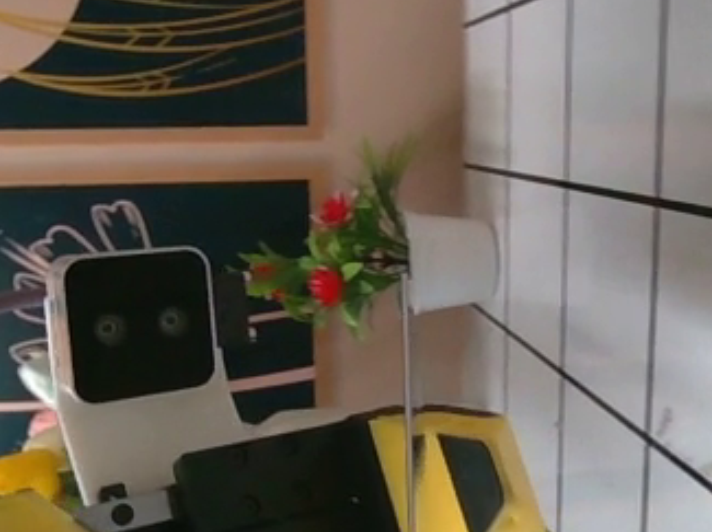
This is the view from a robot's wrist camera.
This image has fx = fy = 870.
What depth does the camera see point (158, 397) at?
249 mm

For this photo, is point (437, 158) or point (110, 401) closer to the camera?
point (110, 401)

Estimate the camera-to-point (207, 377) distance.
251 mm

